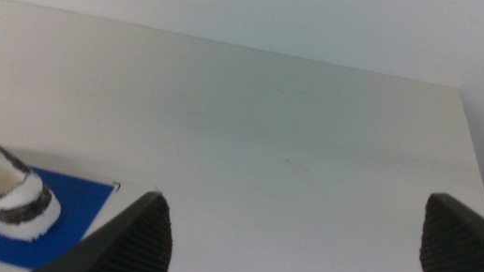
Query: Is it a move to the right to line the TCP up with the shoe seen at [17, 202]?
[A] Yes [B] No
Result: B
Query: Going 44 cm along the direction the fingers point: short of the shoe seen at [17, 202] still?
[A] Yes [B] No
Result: B
